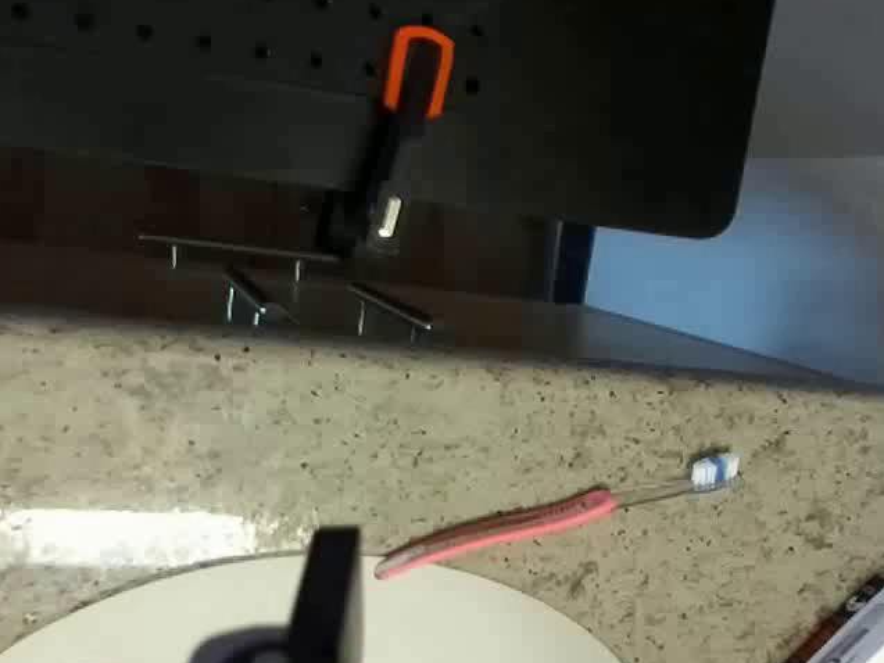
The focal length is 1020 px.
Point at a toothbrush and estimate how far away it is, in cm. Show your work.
Pixel: (553, 518)
Edge pixels: (378, 565), (739, 465)
Size in the image = sqrt((739 - 378)^2 + (565 - 465)^2) = 375 px
True size: about 19.7 cm
Depth = focal length * true size / size in the image = 1020 * 19.7 / 375 = 53.6 cm
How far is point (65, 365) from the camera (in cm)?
41.7
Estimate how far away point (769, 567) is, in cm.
56.3
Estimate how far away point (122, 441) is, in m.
0.432
